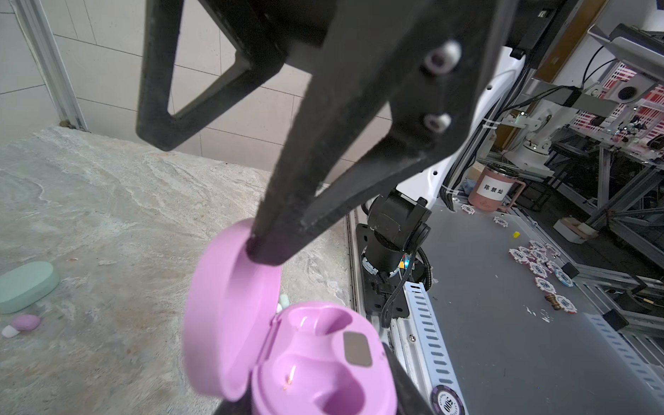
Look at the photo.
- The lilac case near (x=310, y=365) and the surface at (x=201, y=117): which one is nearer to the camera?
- The lilac case near (x=310, y=365)
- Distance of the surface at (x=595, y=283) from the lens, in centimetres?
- About 56.0cm
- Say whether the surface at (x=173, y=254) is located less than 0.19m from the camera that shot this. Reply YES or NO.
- NO
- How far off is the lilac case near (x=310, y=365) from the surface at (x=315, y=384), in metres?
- About 0.004m
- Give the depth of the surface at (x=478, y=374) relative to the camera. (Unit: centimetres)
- About 32.4cm
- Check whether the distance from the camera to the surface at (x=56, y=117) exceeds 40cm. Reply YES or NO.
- YES
